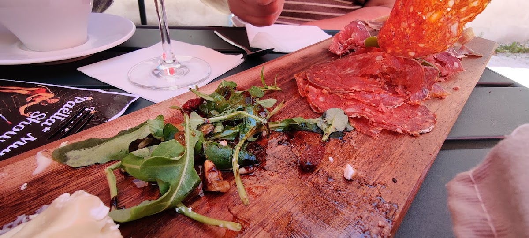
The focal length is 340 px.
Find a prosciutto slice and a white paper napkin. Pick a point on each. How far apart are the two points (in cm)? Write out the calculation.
Prosciutto slice: at (374, 116), depth ~ 30.0 cm
White paper napkin: at (128, 61), depth ~ 40.2 cm
Difference across the image ~ 26.9 cm
Depth difference = 40.2 - 30.0 = 10.2 cm
Total distance = sqrt(difference across the image**2 + depth difference**2) = sqrt(26.9**2 + 10.2**2) = 28.8 cm
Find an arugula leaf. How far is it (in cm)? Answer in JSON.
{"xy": [169, 175], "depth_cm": 21.5}
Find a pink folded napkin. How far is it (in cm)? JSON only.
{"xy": [284, 36], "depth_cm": 49.2}
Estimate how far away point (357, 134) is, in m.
0.288
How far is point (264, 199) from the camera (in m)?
0.226
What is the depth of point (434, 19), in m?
0.341
